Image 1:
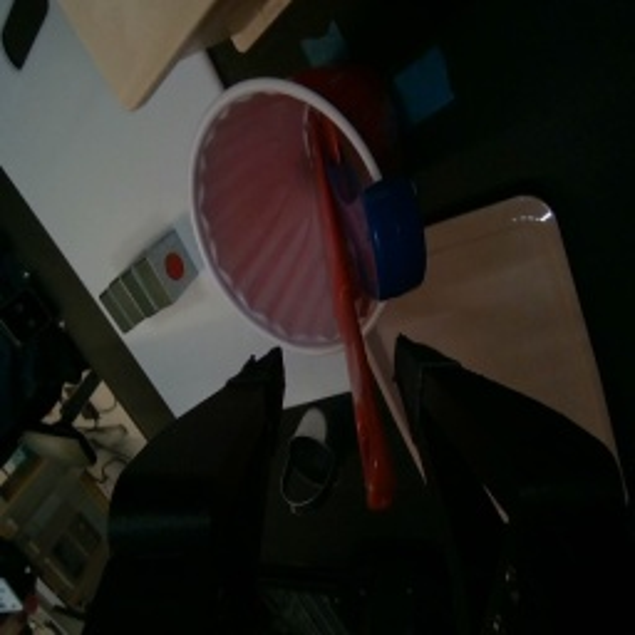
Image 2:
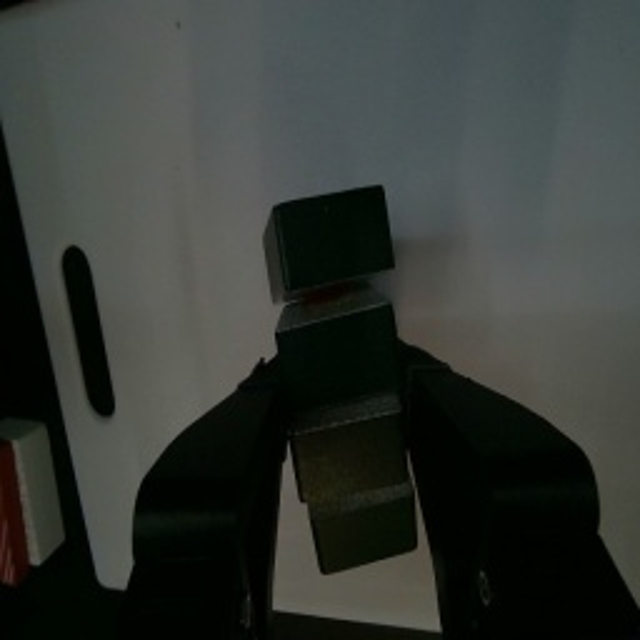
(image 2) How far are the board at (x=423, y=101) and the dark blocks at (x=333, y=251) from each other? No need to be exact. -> 0.09 m
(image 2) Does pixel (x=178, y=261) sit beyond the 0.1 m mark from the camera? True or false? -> true
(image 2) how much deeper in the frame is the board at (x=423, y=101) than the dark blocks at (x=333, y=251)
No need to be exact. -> 0.06 m
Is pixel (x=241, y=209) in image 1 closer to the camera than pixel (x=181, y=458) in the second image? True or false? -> false
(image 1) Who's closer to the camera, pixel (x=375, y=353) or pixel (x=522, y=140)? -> pixel (x=522, y=140)
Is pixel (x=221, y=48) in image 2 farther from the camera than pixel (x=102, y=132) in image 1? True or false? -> false
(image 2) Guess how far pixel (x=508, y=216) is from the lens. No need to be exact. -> 0.17 m
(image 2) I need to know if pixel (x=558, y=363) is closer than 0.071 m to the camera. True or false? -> false
